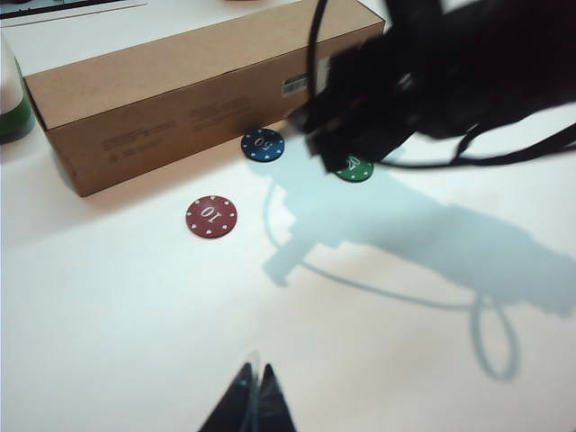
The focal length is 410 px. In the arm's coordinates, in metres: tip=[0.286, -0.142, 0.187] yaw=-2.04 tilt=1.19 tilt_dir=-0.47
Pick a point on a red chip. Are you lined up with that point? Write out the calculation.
Red chip: pixel (211, 216)
Spot straight below the gripper: below the image
Error right in the image ≈ -0.054 m
Error up in the image ≈ 0.166 m
Image right, in the arm's axes = (cos(yaw), sin(yaw)) = (cos(-2.04), sin(-2.04)) = (-0.452, -0.892)
Image up, in the arm's axes = (-sin(yaw), cos(yaw)) = (0.892, -0.452)
Move = error right * image right + error up * image up = -0.054 * (-0.452, -0.892) + 0.166 * (0.892, -0.452) = (0.172, -0.027) m
New position = tip + move = (0.286, -0.142) + (0.172, -0.027) = (0.458, -0.169) m
Length of the move = sqrt(0.172^2 + (-0.027)^2) = 0.174 m
Lined up (within 0.02 m)? 0.174 >= 0.02, so no
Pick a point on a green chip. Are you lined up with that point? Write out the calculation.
Green chip: pixel (355, 168)
Spot straight below the gripper: below the image
Error right in the image ≈ 0.061 m
Error up in the image ≈ 0.225 m
Image right, in the arm's axes = (cos(yaw), sin(yaw)) = (cos(-2.04), sin(-2.04)) = (-0.452, -0.892)
Image up, in the arm's axes = (-sin(yaw), cos(yaw)) = (0.892, -0.452)
Move = error right * image right + error up * image up = 0.061 * (-0.452, -0.892) + 0.225 * (0.892, -0.452) = (0.173, -0.156) m
New position = tip + move = (0.286, -0.142) + (0.173, -0.156) = (0.459, -0.298) m
Length of the move = sqrt(0.173^2 + (-0.156)^2) = 0.233 m
Lined up (within 0.02 m)? 0.233 >= 0.02, so no
